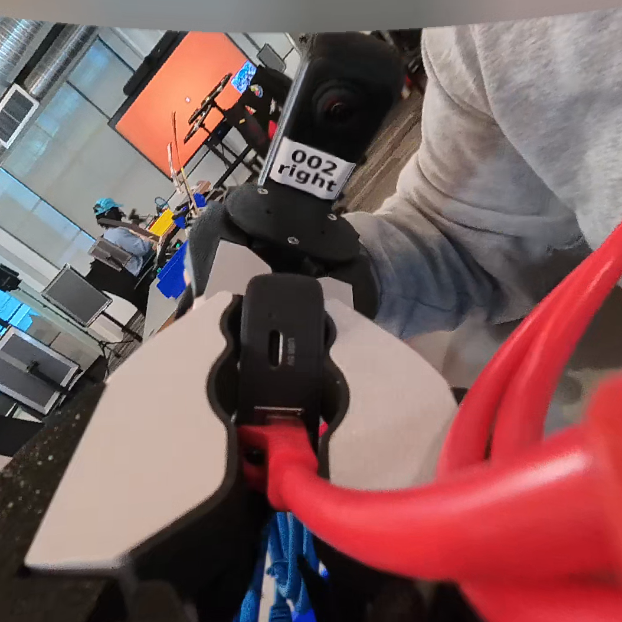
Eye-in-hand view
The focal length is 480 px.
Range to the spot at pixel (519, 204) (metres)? Looks like 0.355 m.
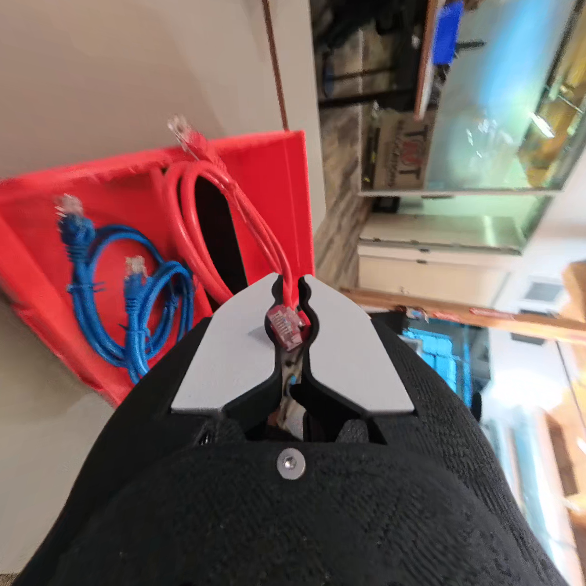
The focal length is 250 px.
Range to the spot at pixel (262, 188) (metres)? Looks like 0.352 m.
